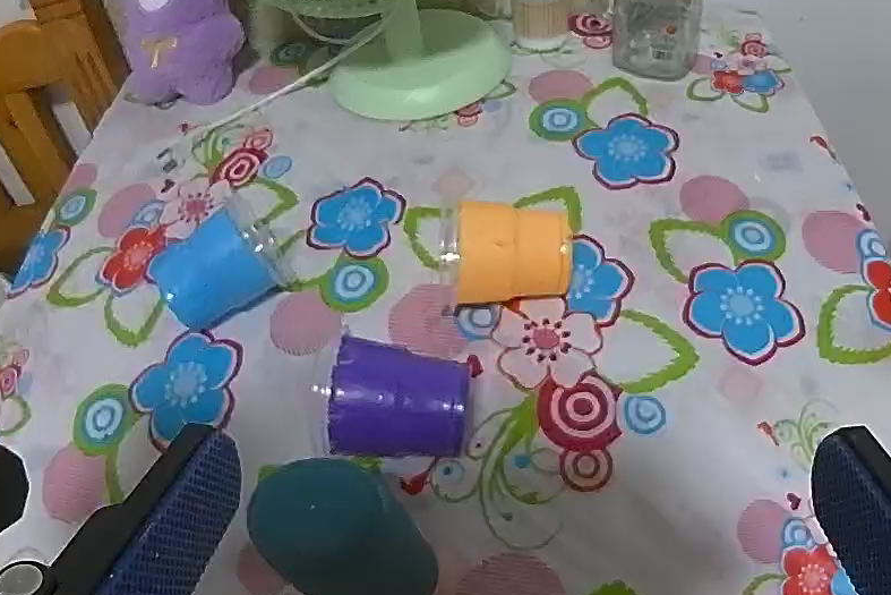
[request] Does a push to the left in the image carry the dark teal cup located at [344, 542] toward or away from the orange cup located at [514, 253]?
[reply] away from
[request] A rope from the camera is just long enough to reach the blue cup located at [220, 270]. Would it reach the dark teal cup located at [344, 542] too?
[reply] yes
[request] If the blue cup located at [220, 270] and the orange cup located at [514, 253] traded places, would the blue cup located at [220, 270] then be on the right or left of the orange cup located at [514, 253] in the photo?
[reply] right
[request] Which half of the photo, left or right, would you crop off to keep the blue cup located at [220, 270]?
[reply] right
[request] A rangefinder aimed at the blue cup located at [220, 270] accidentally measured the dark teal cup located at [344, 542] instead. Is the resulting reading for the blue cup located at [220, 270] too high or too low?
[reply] too low
